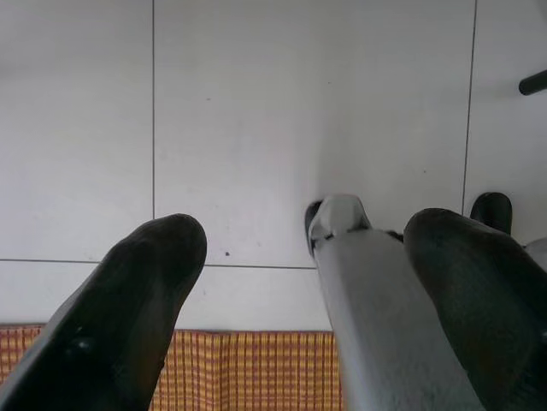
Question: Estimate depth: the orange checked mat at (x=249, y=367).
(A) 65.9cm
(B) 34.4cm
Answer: A

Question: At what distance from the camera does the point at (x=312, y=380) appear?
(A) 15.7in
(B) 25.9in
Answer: B

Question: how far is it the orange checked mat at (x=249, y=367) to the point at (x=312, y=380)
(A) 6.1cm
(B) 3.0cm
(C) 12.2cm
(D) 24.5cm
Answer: C

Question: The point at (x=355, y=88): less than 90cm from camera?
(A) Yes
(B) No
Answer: A

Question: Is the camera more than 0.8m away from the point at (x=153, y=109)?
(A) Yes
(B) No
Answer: B

